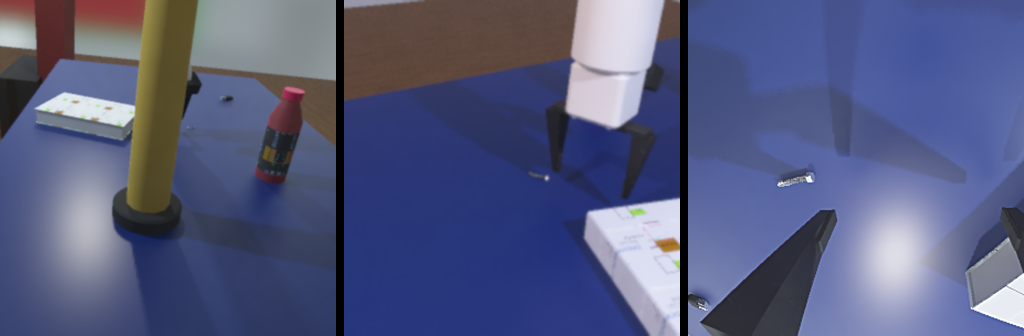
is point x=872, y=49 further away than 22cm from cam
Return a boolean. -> False
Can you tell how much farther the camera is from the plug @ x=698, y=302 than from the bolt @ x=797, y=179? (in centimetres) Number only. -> 11.6
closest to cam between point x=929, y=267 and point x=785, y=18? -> point x=785, y=18
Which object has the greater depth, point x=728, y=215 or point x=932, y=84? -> point x=728, y=215
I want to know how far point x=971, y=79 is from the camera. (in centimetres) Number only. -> 8.8
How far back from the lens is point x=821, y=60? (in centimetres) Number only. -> 10.0
